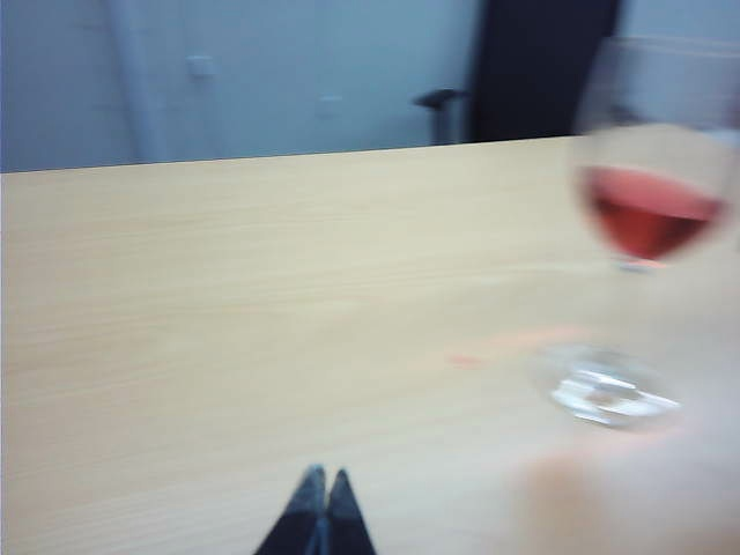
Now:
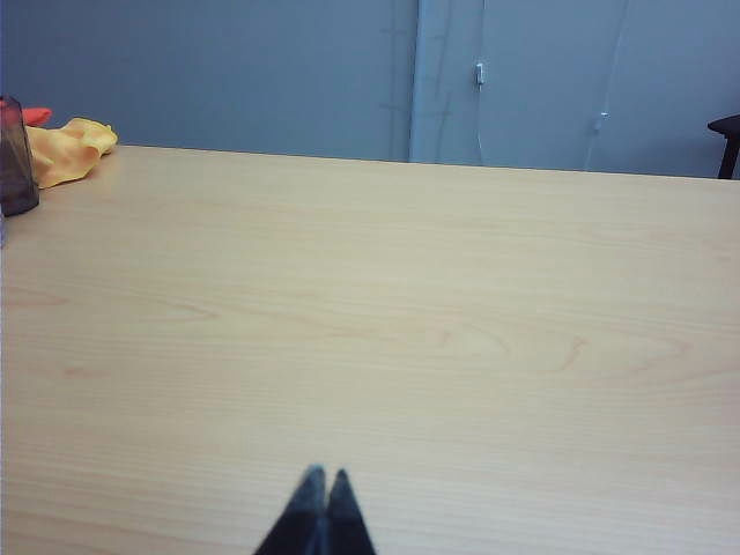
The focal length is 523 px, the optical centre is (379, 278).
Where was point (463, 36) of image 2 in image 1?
[169, 27]
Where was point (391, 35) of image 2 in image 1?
[86, 28]
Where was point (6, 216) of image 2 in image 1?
out of view
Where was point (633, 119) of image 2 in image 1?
[353, 101]
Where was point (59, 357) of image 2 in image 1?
out of view
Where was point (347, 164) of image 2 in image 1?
[26, 178]
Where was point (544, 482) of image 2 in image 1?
[233, 462]
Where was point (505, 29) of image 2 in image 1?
[213, 19]
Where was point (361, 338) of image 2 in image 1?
[35, 372]
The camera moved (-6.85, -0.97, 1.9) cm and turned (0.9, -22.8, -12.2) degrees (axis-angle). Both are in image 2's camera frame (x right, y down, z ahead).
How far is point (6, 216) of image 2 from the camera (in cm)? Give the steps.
Match in image 1: out of view, so can't triangulate
Estimated depth ≈ 53.7 cm
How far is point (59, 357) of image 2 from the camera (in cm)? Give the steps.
Match in image 1: out of view, so can't triangulate
Estimated depth ≈ 35.1 cm
